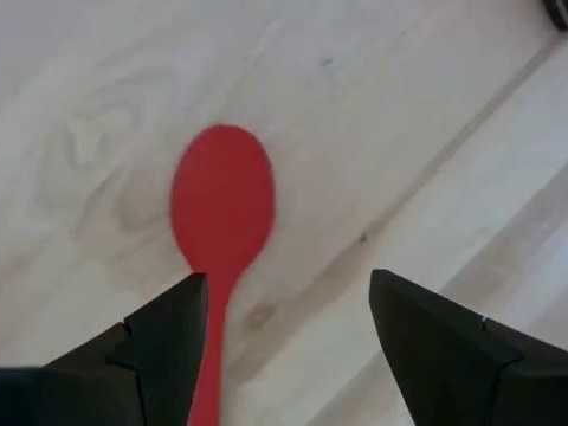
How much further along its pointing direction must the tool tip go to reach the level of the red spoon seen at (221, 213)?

2.0 in forward.

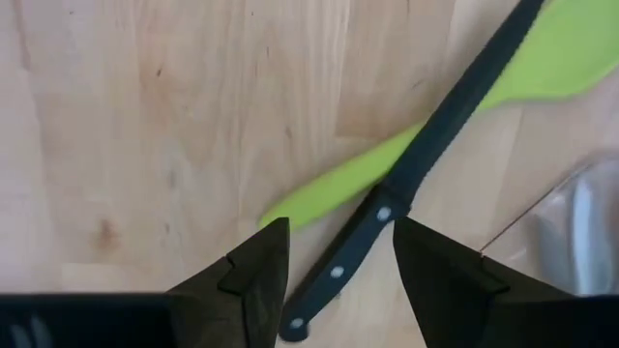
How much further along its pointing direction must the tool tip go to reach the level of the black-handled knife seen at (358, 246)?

1.5 in forward.

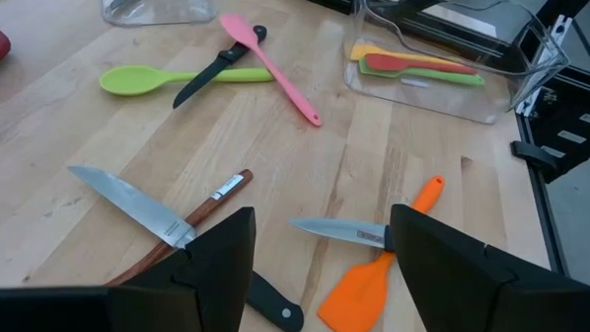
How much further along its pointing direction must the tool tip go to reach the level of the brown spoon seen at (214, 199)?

5.9 in forward.

